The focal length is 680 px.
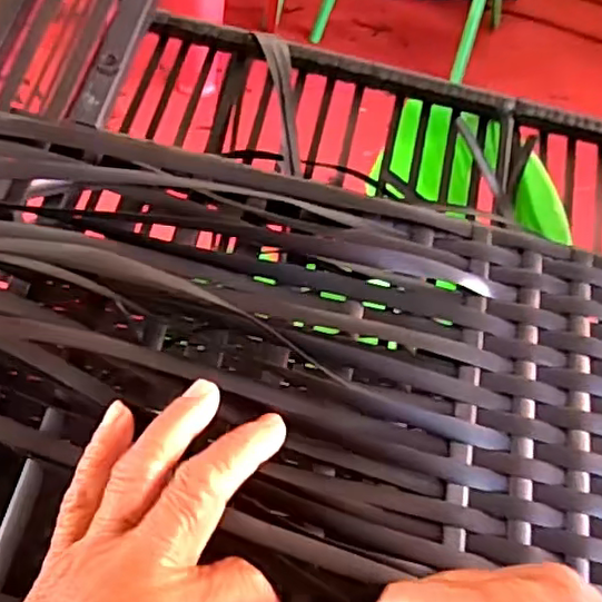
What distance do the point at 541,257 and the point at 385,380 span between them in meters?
0.103

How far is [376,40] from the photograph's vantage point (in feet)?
5.656

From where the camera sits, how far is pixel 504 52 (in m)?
1.862

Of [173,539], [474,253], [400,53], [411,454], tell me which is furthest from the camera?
[400,53]

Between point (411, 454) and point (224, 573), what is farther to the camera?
point (411, 454)

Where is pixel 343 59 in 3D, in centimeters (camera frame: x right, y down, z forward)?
(3.4, -20.3, 58.7)

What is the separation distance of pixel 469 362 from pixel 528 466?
0.049m

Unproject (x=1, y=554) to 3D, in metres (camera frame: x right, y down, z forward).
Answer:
(-0.111, 0.094, 0.241)

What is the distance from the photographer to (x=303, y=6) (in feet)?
5.642

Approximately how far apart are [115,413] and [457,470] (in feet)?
0.463

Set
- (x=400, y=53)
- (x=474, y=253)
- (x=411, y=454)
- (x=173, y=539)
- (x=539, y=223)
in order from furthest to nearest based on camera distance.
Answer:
(x=400, y=53)
(x=539, y=223)
(x=474, y=253)
(x=411, y=454)
(x=173, y=539)

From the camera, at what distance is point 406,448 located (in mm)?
284

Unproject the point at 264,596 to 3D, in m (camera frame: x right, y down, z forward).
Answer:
(-0.013, 0.104, 0.235)

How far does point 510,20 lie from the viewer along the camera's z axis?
194.5 centimetres

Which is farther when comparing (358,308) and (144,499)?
(358,308)

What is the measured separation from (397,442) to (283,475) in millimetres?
51

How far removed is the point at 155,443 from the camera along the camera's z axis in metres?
0.235

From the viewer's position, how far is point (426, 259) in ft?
1.053

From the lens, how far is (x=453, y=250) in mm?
328

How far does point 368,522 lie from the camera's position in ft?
0.889

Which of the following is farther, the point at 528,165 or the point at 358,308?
the point at 528,165

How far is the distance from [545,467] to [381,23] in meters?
1.668

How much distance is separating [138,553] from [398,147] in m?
0.926
